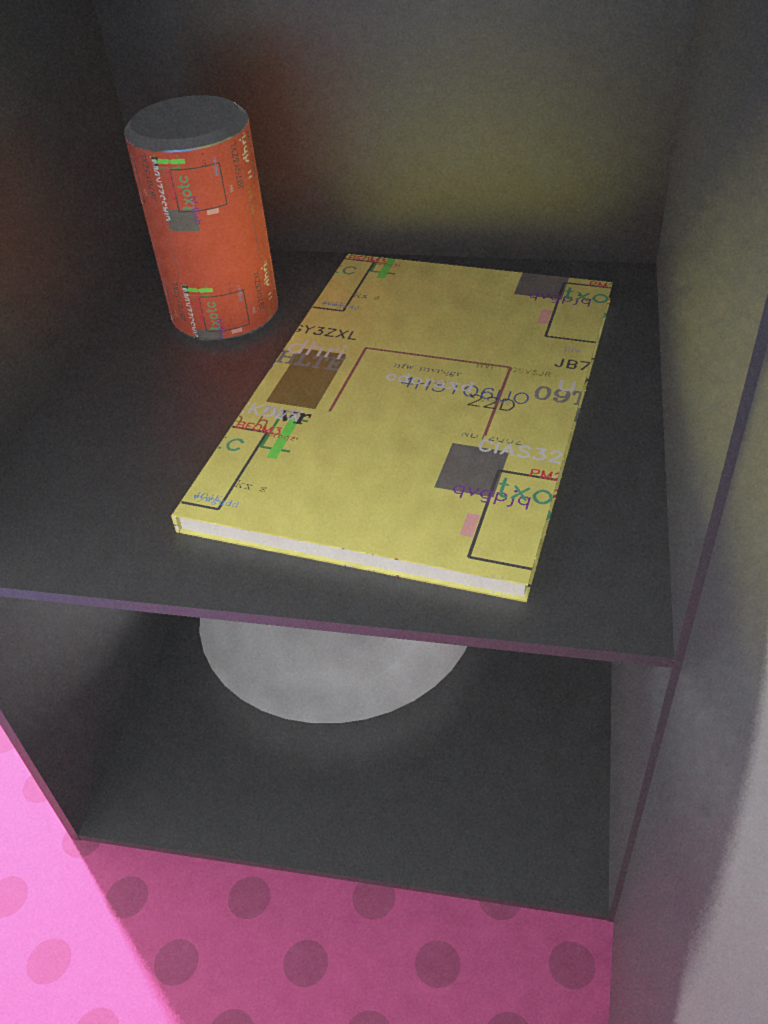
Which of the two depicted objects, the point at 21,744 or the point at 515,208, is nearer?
the point at 21,744

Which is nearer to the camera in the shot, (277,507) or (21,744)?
(277,507)

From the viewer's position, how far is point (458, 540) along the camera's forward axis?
1.358ft

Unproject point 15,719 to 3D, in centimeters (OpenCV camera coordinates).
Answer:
(-20.6, 11.6, 52.3)

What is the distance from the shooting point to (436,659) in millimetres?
671

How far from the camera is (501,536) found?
414 mm

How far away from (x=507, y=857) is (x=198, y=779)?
21.1 centimetres

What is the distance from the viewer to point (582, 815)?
59.7 centimetres

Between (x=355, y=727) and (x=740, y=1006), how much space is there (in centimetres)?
45.5

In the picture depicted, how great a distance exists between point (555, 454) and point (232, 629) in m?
0.343

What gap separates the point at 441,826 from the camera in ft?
1.960

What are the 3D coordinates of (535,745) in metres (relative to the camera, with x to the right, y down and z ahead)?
(0.103, 0.158, 0.635)

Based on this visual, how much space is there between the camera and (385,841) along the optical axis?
1.944ft

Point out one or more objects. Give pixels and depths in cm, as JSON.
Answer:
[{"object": "can", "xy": [204, 214], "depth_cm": 50.0}]

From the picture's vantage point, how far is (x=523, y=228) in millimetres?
592

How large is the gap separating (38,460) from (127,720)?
250 millimetres

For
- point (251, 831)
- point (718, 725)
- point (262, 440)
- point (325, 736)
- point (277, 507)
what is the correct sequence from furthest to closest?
point (325, 736) > point (251, 831) > point (262, 440) > point (277, 507) > point (718, 725)

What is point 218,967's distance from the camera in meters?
0.550
